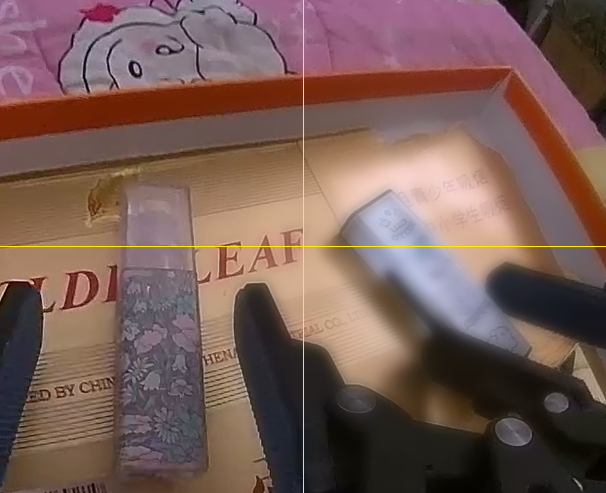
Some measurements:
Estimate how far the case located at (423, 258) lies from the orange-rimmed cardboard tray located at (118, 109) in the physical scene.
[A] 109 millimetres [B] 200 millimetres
A
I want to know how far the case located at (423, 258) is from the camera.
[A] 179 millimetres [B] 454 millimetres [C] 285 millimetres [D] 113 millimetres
A
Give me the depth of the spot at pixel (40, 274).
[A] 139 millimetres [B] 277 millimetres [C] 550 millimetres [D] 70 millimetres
A
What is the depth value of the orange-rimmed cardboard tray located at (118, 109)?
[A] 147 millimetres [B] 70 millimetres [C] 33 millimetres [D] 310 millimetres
A
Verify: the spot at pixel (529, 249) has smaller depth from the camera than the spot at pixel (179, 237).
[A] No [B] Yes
A
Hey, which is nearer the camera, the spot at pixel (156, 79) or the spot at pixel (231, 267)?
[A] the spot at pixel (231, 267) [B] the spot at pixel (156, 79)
A
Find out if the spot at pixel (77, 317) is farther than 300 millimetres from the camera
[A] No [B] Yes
A
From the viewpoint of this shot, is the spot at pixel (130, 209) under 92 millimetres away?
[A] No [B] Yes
A
